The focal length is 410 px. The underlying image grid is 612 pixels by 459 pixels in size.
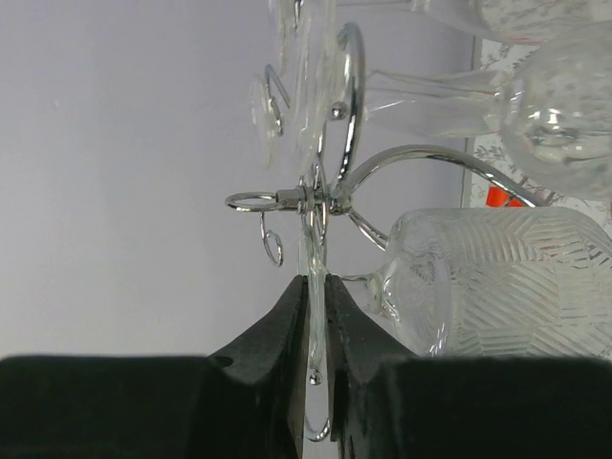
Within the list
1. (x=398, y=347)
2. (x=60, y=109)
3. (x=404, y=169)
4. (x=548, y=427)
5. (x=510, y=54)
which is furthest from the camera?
(x=404, y=169)

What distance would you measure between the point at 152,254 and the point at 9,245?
0.616ft

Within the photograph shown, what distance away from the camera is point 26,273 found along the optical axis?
1.940 feet

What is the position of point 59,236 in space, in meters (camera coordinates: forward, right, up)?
(0.593, -0.348, -0.010)

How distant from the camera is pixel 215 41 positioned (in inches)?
23.32

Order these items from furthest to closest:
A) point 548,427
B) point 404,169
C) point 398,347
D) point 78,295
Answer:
point 404,169 → point 78,295 → point 398,347 → point 548,427

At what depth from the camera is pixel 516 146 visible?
0.524 feet

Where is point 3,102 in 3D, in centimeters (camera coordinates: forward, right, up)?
(54.9, -39.5, 16.5)

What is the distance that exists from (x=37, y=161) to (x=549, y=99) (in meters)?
0.621

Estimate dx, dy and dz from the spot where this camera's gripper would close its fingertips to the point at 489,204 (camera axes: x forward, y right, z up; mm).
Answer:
(386, 236, 53)

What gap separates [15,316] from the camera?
1.962ft

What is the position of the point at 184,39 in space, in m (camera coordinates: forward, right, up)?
(0.583, -0.170, 0.265)

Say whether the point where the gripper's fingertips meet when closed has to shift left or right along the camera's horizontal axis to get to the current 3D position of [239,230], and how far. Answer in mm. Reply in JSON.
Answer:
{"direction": "left", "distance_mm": 107}

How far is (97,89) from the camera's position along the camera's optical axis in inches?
22.45

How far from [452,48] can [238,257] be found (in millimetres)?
487

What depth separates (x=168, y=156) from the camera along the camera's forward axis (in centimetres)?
60.6

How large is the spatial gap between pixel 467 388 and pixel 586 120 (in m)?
0.154

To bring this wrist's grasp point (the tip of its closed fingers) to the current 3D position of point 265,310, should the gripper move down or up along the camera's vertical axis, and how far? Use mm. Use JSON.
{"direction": "down", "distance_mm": 113}

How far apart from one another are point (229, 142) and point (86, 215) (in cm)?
22.8

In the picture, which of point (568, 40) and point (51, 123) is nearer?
point (568, 40)

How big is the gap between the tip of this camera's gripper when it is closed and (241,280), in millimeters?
528

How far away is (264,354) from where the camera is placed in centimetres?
7.9

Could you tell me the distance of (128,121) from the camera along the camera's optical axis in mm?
586

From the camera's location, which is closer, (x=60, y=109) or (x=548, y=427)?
(x=548, y=427)

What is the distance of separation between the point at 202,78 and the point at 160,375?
24.55 inches

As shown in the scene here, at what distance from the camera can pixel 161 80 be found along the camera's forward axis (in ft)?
1.923

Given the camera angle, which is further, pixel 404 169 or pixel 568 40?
pixel 404 169
